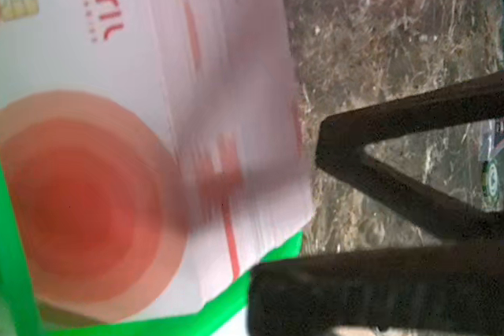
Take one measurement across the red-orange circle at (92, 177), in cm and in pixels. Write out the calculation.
Physical size: about 5.0 cm
Edges: (70, 92), (129, 316)
Apparent size = sqrt((129 - 70)^2 + (316 - 92)^2) = 232 px
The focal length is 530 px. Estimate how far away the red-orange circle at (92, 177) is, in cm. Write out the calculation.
Depth = focal length * physical size / apparent size = 530 * 5.0 / 232 = 11.4 cm
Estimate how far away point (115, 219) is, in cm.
11.7
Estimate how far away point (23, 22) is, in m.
0.110
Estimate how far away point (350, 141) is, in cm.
15.2
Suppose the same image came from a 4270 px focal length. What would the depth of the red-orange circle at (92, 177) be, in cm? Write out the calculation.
Depth = focal length * physical size / apparent size = 4270 * 5.0 / 232 = 92.0 cm
